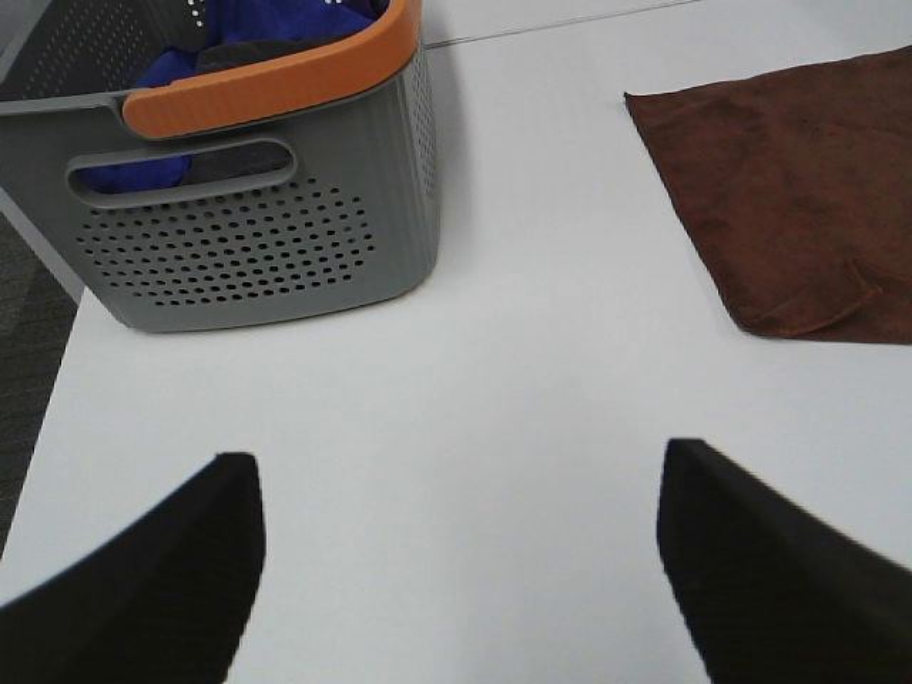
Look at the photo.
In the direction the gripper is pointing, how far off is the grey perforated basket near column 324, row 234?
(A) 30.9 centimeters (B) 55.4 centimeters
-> A
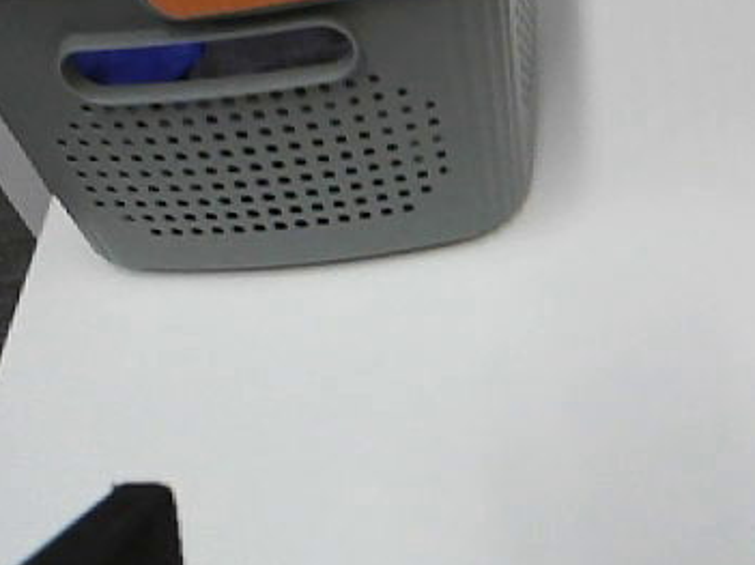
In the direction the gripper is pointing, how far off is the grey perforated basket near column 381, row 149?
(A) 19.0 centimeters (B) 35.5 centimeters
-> B
